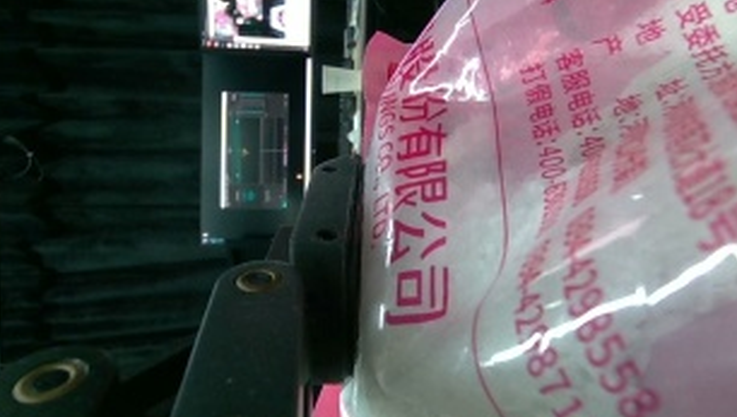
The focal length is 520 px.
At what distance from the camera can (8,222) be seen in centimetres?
222.8

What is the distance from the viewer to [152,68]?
213.3 cm

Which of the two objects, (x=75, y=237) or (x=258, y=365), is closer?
(x=258, y=365)

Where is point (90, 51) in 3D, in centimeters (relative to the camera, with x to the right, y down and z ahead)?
(-111.3, -62.9, 214.1)

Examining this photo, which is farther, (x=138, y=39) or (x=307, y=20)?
(x=138, y=39)

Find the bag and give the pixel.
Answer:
(656, 213)

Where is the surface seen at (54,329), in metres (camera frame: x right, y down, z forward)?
(-1.312, 0.505, 2.252)

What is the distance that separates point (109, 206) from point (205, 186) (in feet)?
2.161

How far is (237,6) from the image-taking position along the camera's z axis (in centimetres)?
172.3

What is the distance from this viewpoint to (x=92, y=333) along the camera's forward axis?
7.360 feet

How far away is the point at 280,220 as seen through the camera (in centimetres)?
178.2

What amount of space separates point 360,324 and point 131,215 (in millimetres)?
2319

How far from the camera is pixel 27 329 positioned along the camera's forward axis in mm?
2260

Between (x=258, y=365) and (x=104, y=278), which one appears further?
(x=104, y=278)

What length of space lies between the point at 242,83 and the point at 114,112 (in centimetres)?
74.1

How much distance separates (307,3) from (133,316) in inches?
57.43

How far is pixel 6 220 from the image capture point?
7.307ft

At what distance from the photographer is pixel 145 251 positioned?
2.205 meters
